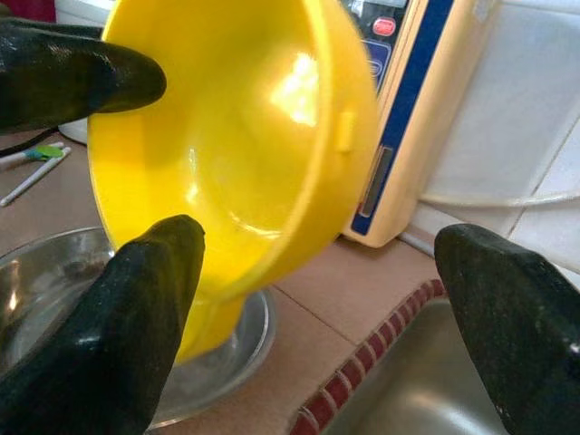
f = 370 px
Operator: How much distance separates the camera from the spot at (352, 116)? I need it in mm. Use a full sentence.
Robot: The z-distance from the camera to the spot at (352, 116) is 81 millimetres.
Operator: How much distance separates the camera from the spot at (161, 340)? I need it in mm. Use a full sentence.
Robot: The z-distance from the camera to the spot at (161, 340) is 71 millimetres.
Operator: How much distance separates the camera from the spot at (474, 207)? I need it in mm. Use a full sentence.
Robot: The z-distance from the camera to the spot at (474, 207) is 443 millimetres.
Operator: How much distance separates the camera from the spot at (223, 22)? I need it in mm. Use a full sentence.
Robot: The z-distance from the camera to the spot at (223, 22) is 137 millimetres.
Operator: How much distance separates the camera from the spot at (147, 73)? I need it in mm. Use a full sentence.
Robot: The z-distance from the camera to the spot at (147, 73) is 133 millimetres.
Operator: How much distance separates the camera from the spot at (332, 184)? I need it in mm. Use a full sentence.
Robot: The z-distance from the camera to the spot at (332, 184) is 85 millimetres.
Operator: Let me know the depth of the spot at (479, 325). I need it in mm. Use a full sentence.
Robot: The camera depth at the spot at (479, 325) is 78 millimetres.
